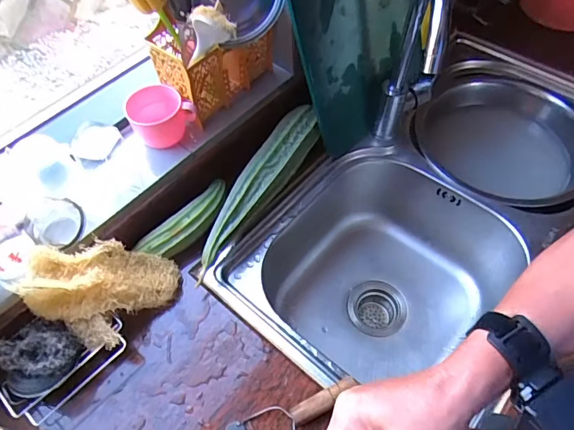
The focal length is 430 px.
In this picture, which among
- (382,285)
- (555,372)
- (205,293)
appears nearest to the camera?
(555,372)

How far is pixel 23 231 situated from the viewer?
554 mm

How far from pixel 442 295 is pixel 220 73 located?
1.836ft

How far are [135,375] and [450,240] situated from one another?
2.063ft

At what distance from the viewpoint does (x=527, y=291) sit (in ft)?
1.13

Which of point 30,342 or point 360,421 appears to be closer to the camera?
point 360,421

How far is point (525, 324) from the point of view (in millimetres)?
330

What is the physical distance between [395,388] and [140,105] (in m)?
0.54

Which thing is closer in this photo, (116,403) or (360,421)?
(360,421)

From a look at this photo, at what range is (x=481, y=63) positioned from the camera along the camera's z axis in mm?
895

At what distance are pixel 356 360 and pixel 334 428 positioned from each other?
0.44 m

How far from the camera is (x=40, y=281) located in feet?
1.67

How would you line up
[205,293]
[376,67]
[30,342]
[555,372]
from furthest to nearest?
[376,67] → [205,293] → [30,342] → [555,372]

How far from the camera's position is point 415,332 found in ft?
2.54

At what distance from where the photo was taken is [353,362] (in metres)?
0.75

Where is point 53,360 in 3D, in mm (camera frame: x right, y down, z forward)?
(-279, 175, 506)

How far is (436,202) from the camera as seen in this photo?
0.89 meters

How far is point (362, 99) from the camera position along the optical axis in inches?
29.22

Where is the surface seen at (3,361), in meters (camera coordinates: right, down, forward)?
(-0.337, 0.175, 0.504)

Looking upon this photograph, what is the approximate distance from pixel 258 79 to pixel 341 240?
1.148 feet

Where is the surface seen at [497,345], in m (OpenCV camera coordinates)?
(0.160, 0.099, 0.326)

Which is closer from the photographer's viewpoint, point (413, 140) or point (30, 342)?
point (30, 342)

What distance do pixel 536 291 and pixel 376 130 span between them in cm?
48.2
